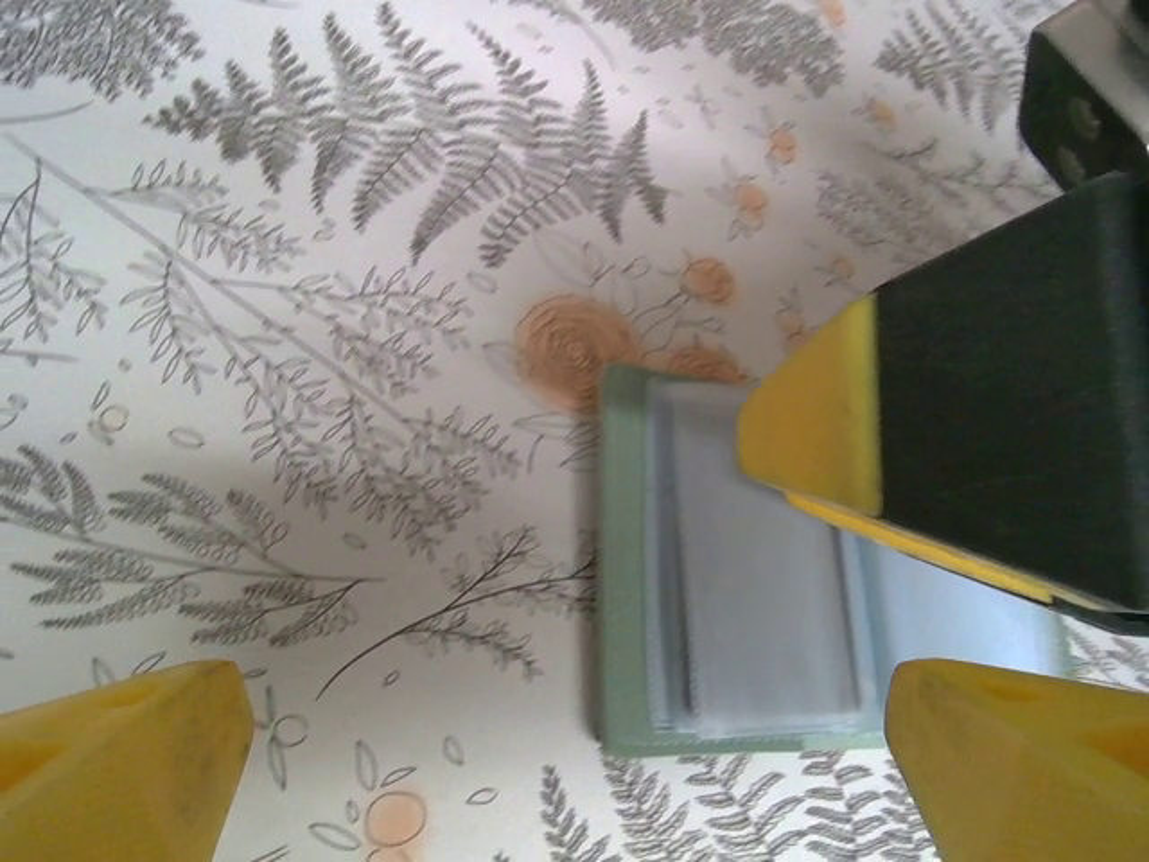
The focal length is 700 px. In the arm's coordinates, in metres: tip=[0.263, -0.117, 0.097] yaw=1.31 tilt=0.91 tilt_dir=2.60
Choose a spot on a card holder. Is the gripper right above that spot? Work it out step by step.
Card holder: pixel (736, 595)
Spot straight below the gripper: (476, 708)
Error right in the image: about 0.068 m
Error up in the image: about 0.029 m
Image right, in the arm's axes = (cos(yaw), sin(yaw)) = (cos(1.31), sin(1.31)) = (0.258, 0.966)
Image up, in the arm's axes = (-sin(yaw), cos(yaw)) = (-0.966, 0.258)
Move = error right * image right + error up * image up = 0.068 * (0.258, 0.966) + 0.029 * (-0.966, 0.258) = (-0.010, 0.073) m
Target = tip + move = (0.263, -0.117) + (-0.010, 0.073) = (0.253, -0.044) m
Distance to move = sqrt((-0.010)^2 + 0.073^2) = 0.074 m
Lined up (within 0.02 m)? 0.074 >= 0.02, so no
